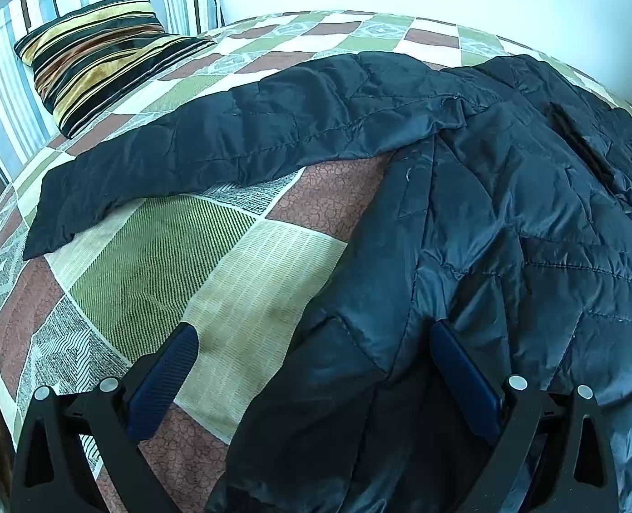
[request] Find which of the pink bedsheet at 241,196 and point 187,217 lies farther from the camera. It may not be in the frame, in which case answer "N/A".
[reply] N/A
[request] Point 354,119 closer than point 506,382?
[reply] No
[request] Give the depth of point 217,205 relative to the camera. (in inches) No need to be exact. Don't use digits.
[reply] Six inches
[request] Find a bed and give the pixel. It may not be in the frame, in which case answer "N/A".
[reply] 232,271
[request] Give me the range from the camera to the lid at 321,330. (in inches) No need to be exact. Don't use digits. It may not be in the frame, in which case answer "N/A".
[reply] N/A
